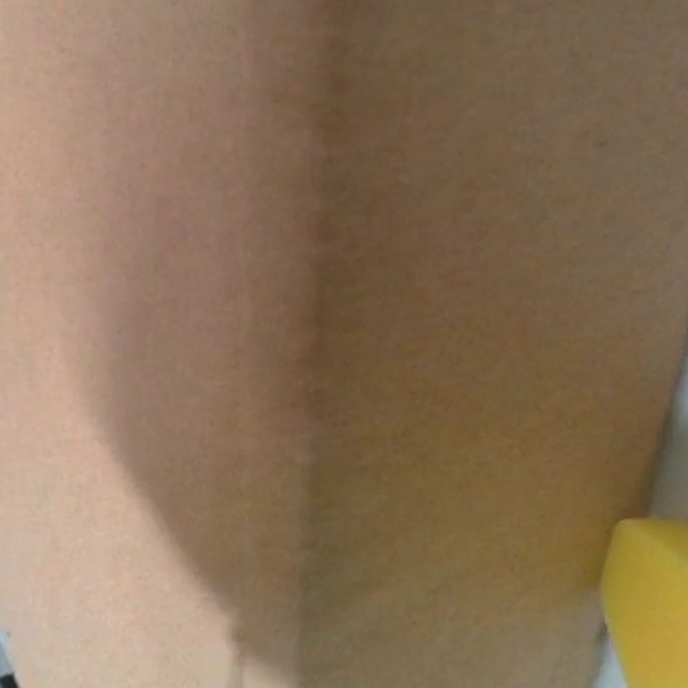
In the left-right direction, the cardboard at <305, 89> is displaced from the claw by 2 mm right.
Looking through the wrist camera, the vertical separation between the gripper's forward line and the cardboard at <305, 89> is 59 mm up.
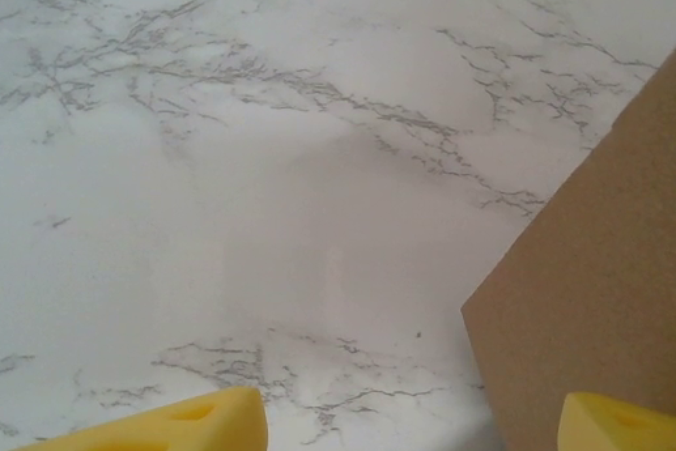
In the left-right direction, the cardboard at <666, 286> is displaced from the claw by 44 mm right.
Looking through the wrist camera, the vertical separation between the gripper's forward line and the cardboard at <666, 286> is 24 mm up.
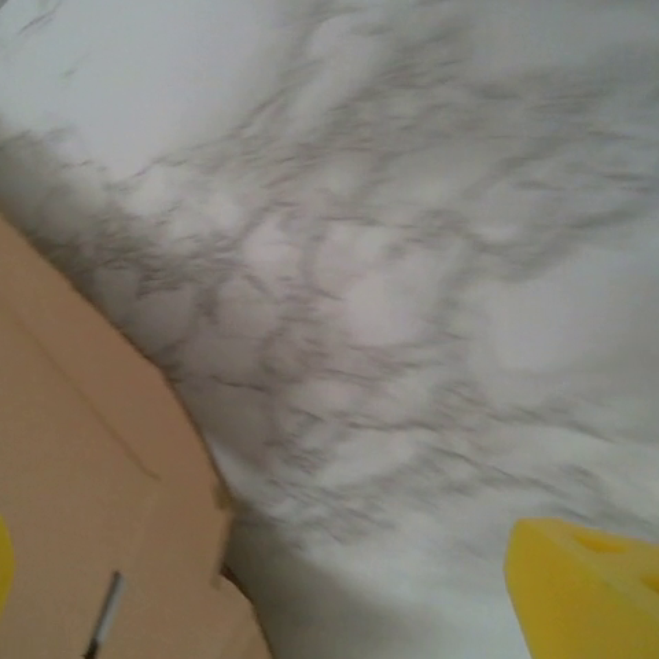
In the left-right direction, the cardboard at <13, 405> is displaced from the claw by 125 mm left.
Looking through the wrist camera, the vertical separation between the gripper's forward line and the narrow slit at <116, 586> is 116 mm down.
